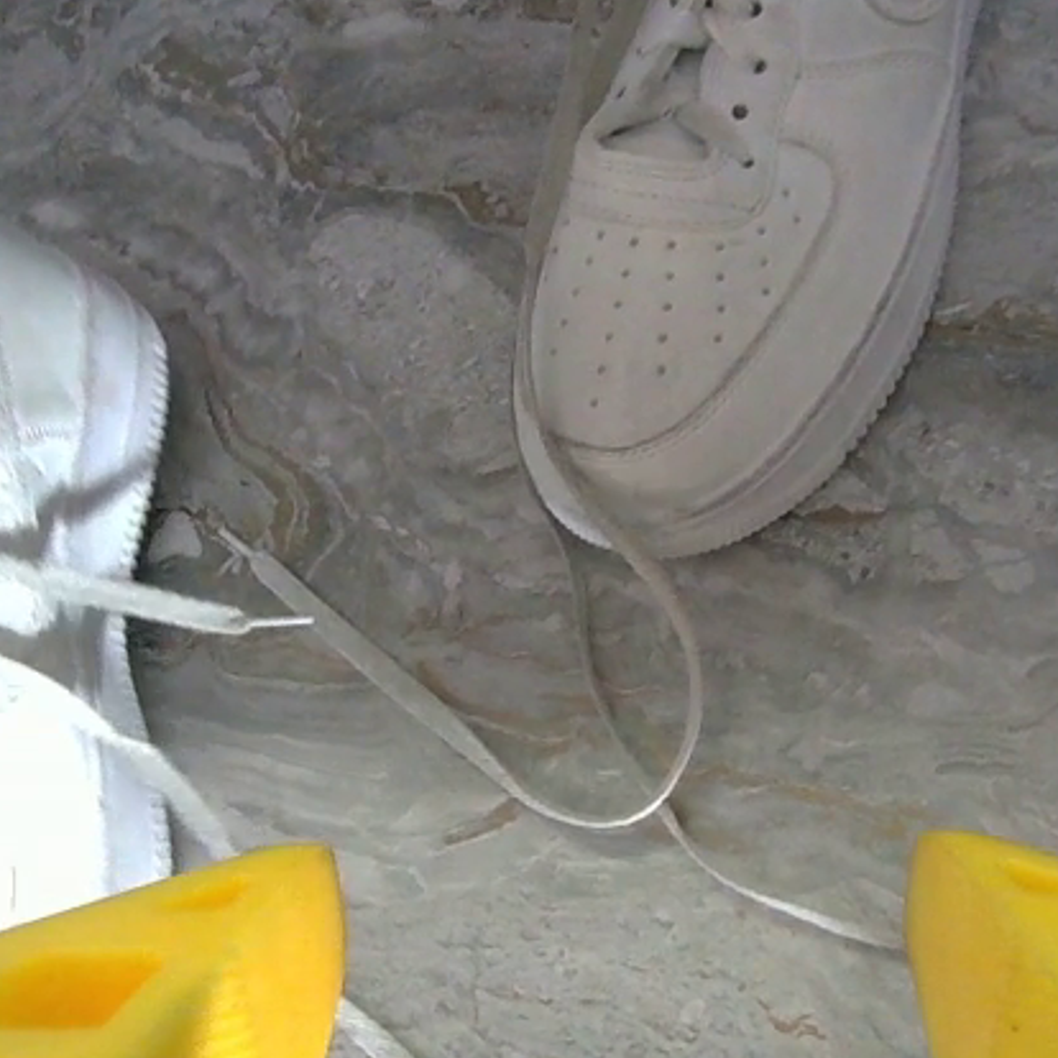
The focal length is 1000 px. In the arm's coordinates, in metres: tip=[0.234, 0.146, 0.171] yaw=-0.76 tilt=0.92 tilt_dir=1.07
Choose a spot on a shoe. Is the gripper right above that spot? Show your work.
Shoe: pixel (739, 277)
Spot straight below the gripper: (842, 931)
Offset right in the image ≈ -0.001 m
Offset up in the image ≈ 0.144 m
Image right, in the arm's axes = (cos(yaw), sin(yaw)) = (cos(-0.76), sin(-0.76)) = (0.725, -0.689)
Image up, in the arm's axes = (-sin(yaw), cos(yaw)) = (0.689, 0.725)
Move = offset right × image right + offset up × image up = -0.001 × (0.725, -0.689) + 0.144 × (0.689, 0.725) = (0.098, 0.105) m
New position = tip + move = (0.234, 0.146) + (0.098, 0.105) = (0.332, 0.251) m
Length of the move = √(0.098² + 0.105²) = 0.144 m
Lined up (within 0.02 m)? 0.144 ≥ 0.02, so no
